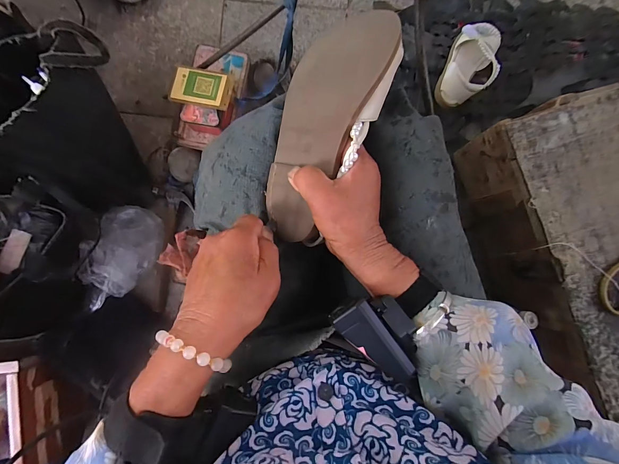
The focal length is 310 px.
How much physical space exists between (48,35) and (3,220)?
0.996 feet

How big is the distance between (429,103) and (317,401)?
45.8 cm

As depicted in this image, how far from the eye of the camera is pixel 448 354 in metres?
0.229

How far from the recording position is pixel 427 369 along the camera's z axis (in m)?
0.234

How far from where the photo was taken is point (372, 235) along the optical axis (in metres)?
0.253

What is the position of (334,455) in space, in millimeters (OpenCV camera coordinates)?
(15, 140, 196)

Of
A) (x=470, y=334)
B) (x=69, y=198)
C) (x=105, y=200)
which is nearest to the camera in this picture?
(x=470, y=334)

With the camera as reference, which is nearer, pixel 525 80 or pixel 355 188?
pixel 355 188

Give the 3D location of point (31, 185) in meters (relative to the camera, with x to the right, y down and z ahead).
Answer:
(-0.444, -0.075, 0.497)

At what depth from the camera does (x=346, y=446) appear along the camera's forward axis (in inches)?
8.43

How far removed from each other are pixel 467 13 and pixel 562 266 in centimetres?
58.4

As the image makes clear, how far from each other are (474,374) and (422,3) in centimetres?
76.7

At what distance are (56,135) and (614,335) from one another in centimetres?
87.9

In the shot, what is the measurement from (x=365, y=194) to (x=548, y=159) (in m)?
0.383

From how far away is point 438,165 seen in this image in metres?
0.290

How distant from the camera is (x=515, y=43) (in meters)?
0.678

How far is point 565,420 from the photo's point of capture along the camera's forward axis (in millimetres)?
198

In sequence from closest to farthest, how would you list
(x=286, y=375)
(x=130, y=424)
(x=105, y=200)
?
(x=130, y=424) < (x=286, y=375) < (x=105, y=200)

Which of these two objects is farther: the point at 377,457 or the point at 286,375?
the point at 286,375

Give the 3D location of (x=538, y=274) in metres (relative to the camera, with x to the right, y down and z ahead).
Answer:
(0.367, 0.068, 0.501)

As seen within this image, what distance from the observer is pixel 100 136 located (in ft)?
1.819

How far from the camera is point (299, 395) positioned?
239 millimetres

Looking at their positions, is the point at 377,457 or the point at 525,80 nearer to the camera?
the point at 377,457
